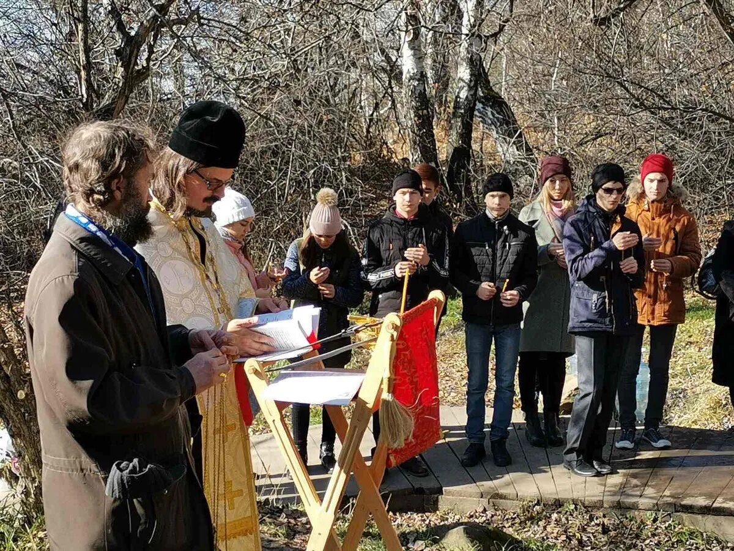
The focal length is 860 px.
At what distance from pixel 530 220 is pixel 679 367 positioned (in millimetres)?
2868

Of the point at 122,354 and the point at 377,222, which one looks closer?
the point at 122,354

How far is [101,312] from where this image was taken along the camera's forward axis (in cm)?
224

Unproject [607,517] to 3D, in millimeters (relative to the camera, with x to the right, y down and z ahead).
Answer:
(1296, 1303, 4633)

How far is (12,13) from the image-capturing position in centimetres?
757

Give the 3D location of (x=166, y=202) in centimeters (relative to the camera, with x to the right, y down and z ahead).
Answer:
(-75, -27, 323)

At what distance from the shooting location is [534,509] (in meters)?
4.72

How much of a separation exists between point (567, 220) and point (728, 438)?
1.92 m

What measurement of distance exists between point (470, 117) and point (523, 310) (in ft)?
21.2

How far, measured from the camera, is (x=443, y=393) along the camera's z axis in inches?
297

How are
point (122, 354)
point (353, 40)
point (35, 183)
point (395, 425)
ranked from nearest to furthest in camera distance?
point (122, 354), point (395, 425), point (35, 183), point (353, 40)

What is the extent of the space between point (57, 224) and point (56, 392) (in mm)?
463

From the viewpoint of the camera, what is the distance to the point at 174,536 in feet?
7.91

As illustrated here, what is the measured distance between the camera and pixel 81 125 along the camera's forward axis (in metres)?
2.48

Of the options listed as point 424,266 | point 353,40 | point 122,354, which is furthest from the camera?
point 353,40

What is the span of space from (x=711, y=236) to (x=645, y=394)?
4.82 metres

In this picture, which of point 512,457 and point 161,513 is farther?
point 512,457

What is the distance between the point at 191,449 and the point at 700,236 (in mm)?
8798

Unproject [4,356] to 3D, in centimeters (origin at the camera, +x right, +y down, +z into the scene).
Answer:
(-168, 37, 399)

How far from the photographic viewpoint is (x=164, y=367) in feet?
8.30

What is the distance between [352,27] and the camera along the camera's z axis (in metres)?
9.10

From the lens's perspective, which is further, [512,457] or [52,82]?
[52,82]

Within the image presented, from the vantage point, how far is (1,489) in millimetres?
4465
